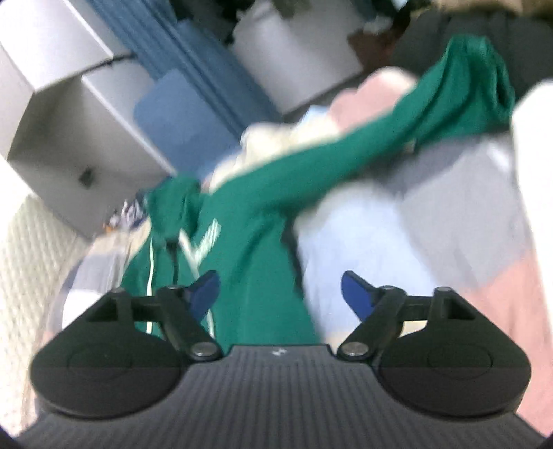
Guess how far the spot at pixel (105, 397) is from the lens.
3.5 cm.
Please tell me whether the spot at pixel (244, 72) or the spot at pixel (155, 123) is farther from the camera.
The spot at pixel (244, 72).
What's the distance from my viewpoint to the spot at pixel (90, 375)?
3.9 cm.
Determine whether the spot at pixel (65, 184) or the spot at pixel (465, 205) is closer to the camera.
The spot at pixel (465, 205).
